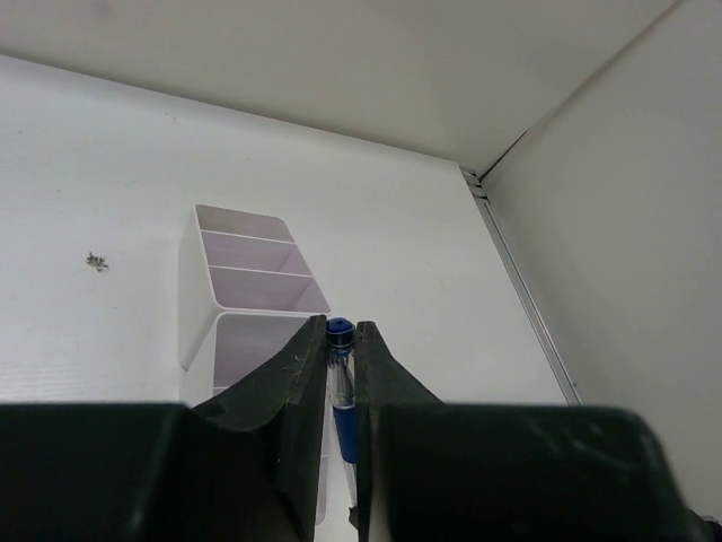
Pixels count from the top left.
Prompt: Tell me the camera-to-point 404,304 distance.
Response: Approx. 593 mm

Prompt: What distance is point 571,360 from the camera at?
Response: Approx. 784 mm

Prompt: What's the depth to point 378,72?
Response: Approx. 631 mm

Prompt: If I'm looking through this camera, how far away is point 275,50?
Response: Approx. 558 mm

